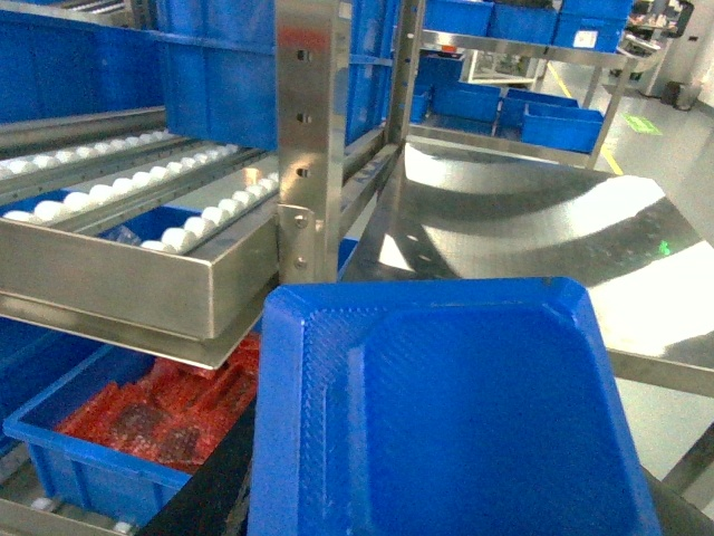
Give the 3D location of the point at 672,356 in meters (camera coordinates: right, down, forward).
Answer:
(0.335, 0.086, 0.493)

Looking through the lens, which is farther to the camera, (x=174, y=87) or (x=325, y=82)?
(x=174, y=87)

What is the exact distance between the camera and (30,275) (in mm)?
364

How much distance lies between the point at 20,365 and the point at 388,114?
33.88 inches

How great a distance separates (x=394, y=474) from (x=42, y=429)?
0.78 metres

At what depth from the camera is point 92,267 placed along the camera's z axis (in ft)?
1.14

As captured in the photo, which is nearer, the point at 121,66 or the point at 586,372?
the point at 586,372

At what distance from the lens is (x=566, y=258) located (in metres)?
0.66

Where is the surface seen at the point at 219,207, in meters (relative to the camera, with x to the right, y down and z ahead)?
(-0.171, -0.083, 0.521)

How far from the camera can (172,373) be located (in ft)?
2.90

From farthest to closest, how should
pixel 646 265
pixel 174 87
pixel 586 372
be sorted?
pixel 174 87
pixel 646 265
pixel 586 372

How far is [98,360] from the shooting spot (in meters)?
0.79

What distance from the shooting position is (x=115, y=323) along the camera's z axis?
380mm

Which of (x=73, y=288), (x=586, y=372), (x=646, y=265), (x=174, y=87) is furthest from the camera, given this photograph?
(x=174, y=87)

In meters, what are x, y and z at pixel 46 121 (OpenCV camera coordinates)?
(-0.505, -0.248, 0.705)

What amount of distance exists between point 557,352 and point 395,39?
3.426 feet

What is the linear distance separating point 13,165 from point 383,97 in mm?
727

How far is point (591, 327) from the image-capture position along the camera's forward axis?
6.6 cm

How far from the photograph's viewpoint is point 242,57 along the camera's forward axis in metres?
0.73

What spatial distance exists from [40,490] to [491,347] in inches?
36.39

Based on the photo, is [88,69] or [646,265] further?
[88,69]

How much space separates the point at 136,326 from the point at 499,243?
50.3 cm

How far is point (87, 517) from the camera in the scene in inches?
27.70
